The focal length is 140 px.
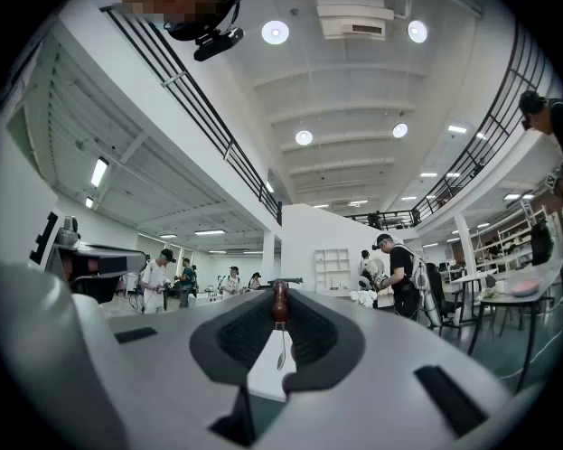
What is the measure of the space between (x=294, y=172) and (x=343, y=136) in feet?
10.20

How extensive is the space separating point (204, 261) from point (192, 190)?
6327 millimetres

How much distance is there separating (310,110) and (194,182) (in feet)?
15.71

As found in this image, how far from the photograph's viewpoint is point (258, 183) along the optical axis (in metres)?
3.94

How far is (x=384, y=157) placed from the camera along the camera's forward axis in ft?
19.02

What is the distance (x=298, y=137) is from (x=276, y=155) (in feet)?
4.90

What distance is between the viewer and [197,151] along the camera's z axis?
5.140ft

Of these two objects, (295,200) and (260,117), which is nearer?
(260,117)

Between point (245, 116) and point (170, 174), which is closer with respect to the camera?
point (170, 174)

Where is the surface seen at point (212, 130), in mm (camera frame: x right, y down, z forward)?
(-1237, -1697, 1993)

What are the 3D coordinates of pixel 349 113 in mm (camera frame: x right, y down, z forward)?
(2670, -4364, 4092)

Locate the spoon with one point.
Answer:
[278, 305]

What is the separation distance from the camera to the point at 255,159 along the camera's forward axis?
158.76 inches

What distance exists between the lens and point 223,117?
7.960 feet

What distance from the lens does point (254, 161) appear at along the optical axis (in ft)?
12.98

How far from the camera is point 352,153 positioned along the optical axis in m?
5.88

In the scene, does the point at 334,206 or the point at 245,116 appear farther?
the point at 334,206

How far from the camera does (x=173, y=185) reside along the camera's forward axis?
2.31m
